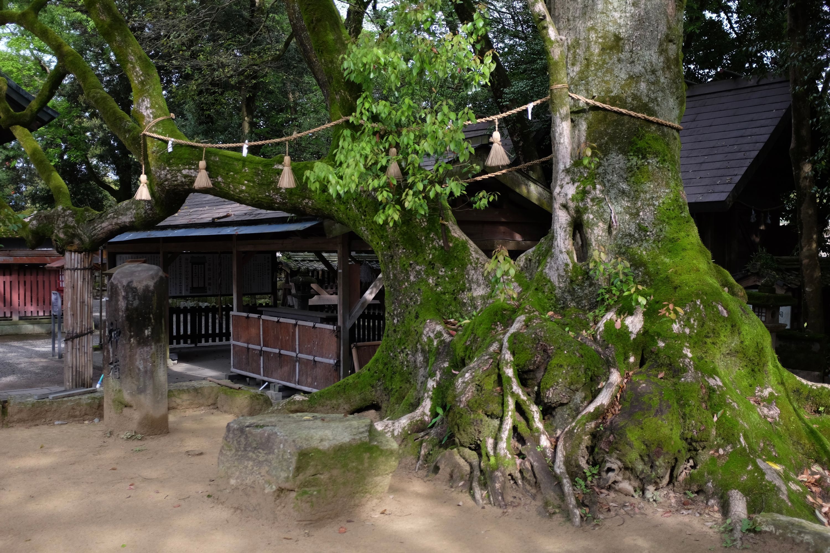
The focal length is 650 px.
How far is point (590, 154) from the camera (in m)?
5.910
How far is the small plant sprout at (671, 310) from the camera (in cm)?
526.6
